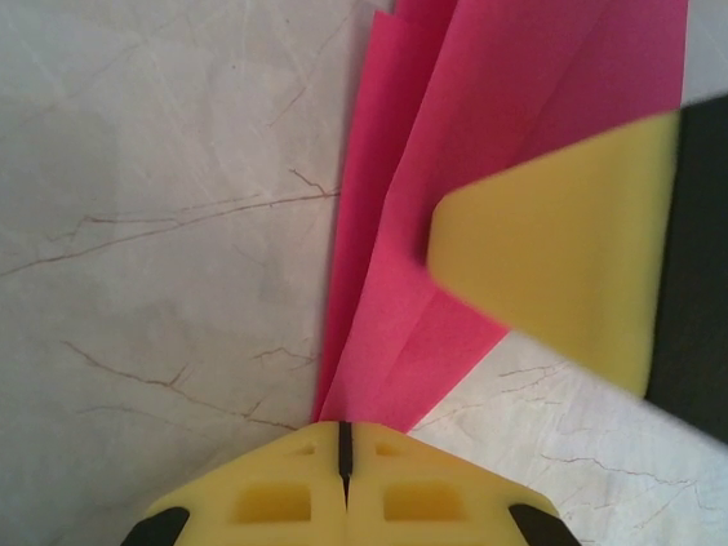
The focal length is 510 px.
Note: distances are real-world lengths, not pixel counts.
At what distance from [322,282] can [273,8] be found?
0.04m

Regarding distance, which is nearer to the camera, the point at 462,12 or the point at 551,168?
the point at 551,168

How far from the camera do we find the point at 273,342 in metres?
0.09

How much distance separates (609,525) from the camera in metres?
0.16

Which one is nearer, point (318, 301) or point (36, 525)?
point (36, 525)

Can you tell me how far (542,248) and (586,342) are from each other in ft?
0.04

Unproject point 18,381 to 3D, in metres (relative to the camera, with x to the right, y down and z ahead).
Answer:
(-0.045, 0.014, 0.064)

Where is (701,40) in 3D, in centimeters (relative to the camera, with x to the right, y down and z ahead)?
(10.4, -7.2, 15.7)

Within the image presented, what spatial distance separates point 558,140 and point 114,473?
0.11 meters

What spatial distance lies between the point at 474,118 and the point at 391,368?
52 millimetres

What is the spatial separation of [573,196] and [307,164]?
42 millimetres

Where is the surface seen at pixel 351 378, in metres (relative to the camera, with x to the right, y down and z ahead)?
(-0.002, 0.019, 0.094)

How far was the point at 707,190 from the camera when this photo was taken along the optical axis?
59 mm

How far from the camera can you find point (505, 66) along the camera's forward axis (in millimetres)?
103

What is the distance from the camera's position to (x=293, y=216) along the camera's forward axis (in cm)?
8.4

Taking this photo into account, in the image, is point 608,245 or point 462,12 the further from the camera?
point 462,12

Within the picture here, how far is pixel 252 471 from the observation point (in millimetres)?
71

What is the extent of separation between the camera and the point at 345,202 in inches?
3.52

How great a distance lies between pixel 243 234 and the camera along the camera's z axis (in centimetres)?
8.0

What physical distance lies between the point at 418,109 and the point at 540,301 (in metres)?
0.04

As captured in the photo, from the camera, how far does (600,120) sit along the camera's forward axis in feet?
0.40
